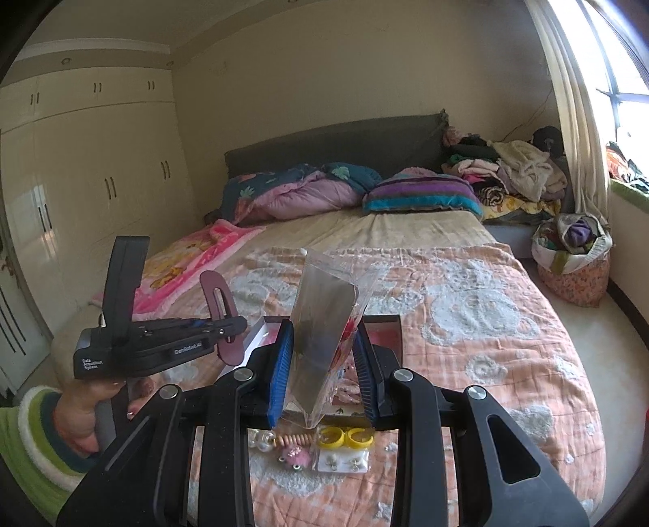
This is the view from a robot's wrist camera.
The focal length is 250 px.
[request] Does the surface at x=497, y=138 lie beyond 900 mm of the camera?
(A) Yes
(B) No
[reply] A
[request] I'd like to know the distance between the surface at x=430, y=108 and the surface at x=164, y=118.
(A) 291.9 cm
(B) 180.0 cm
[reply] A
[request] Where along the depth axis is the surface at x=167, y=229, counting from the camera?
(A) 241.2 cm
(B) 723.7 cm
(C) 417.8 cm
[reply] A
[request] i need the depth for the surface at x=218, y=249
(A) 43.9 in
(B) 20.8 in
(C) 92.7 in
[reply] A
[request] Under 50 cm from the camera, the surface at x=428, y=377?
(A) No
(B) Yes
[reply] B
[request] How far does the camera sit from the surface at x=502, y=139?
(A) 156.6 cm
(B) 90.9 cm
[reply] A
